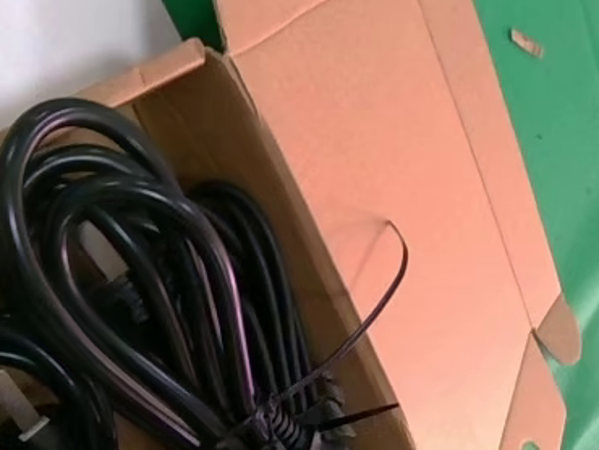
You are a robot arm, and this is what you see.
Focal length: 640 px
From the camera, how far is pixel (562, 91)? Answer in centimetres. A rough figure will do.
About 44 centimetres from the camera.
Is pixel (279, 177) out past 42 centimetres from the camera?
nope
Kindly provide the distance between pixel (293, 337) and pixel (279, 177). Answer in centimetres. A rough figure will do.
The distance is about 6 centimetres.
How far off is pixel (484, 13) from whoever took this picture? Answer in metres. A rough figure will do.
Maybe 0.38 metres.
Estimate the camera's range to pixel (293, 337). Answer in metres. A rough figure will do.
The depth is 0.22 metres.
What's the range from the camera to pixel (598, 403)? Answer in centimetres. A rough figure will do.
Close to 47 centimetres.
